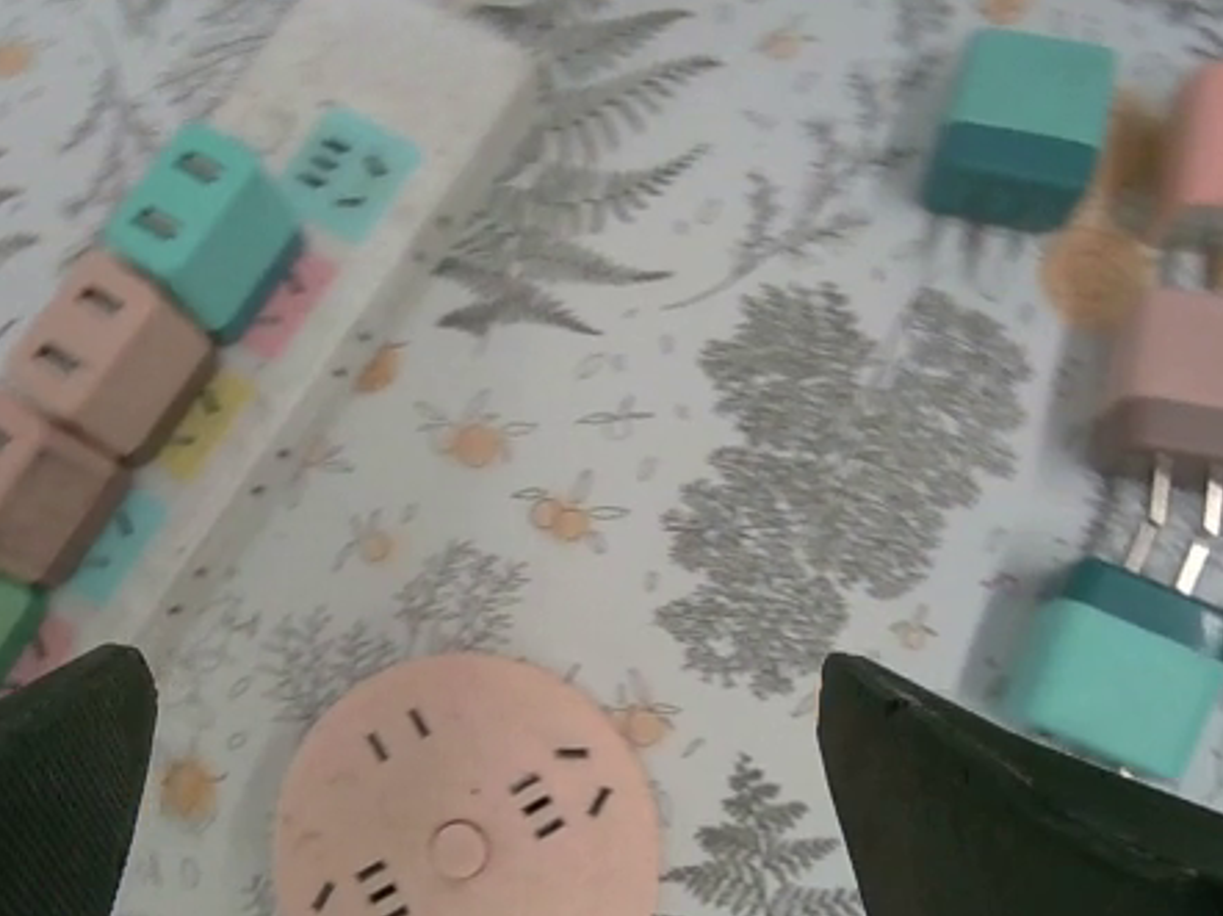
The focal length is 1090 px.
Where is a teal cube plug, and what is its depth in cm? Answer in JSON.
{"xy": [1025, 125], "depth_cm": 28.9}
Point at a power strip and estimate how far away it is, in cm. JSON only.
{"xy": [361, 48], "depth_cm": 32.3}
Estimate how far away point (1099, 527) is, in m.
0.293
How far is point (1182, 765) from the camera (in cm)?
25.6
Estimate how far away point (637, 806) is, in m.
0.270
